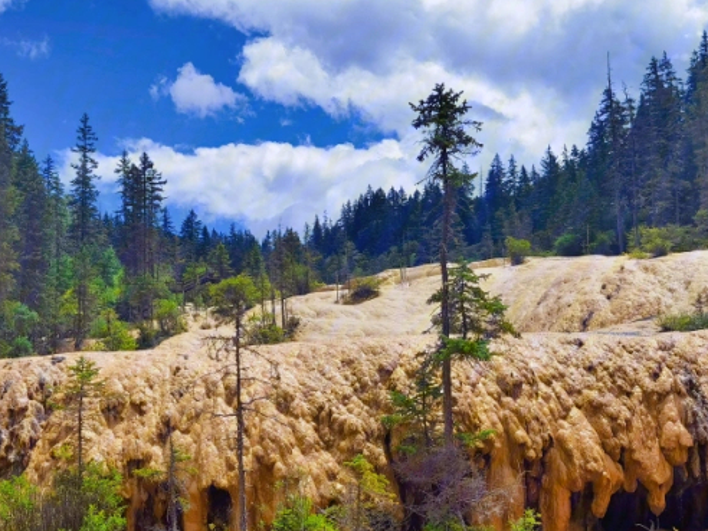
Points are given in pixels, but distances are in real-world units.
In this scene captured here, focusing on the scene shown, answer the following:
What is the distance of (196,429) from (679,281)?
1233 inches

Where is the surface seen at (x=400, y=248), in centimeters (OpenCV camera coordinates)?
(409, -150, 8079)

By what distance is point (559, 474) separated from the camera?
76.4 ft

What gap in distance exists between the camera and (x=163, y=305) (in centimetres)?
4322

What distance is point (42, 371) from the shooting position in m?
22.3

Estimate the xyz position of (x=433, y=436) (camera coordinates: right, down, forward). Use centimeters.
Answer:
(192, 433, 2110)

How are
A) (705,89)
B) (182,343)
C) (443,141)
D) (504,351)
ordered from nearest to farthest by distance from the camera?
1. (443,141)
2. (504,351)
3. (182,343)
4. (705,89)

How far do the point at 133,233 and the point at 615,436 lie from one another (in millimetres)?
51548

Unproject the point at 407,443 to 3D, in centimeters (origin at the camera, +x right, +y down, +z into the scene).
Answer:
(129, 451, 2103)

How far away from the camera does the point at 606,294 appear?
148 ft

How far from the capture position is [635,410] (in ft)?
80.1

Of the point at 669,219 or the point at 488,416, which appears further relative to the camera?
the point at 669,219

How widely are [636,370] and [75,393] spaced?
52.0 feet

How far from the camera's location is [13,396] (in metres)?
21.3

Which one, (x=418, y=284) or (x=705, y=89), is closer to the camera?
(x=418, y=284)

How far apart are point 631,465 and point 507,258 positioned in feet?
131

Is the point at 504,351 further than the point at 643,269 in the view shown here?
No

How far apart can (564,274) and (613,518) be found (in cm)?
2553

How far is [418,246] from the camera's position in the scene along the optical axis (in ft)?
264

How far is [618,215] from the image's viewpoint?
6097 centimetres

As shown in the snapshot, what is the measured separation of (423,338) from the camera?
27443mm

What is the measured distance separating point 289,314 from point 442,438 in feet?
86.8

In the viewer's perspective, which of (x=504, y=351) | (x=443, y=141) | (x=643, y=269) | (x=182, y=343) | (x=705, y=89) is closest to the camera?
(x=443, y=141)
